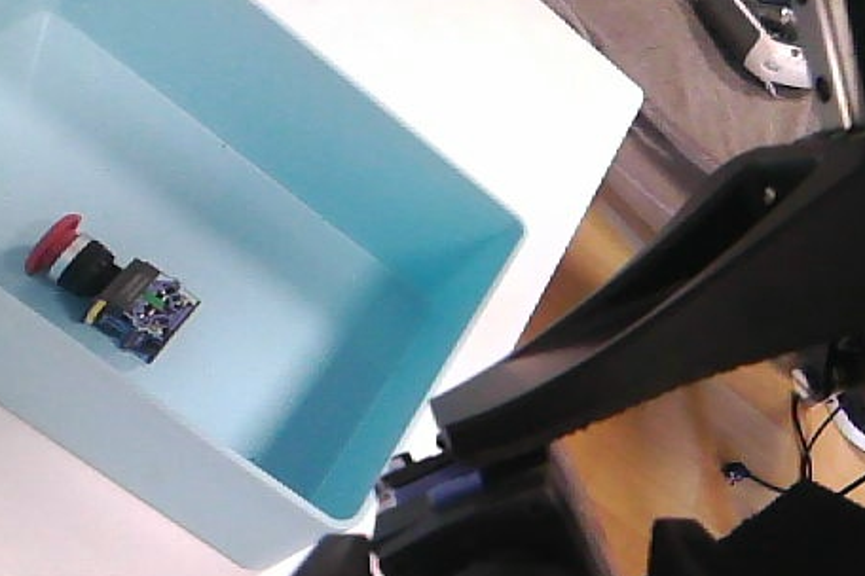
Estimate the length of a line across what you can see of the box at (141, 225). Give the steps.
True span ≈ 24.9 cm
Endpoints: (16, 411), (278, 23)
Apparent span = √((278 − 16)² + (411 − 23)²) = 468 px
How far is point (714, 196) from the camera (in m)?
0.161
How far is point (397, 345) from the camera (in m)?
0.600
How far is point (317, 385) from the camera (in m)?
0.553
